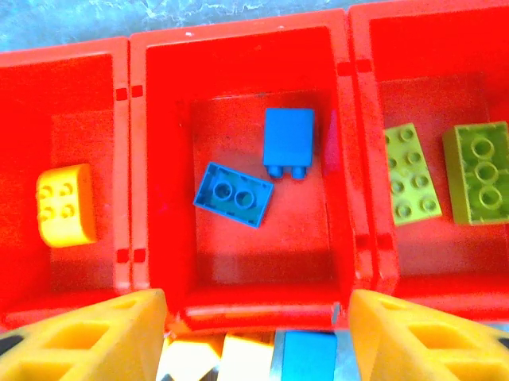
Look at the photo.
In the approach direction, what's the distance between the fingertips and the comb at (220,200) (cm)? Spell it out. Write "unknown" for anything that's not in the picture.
unknown
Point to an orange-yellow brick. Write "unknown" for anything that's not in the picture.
(65,205)
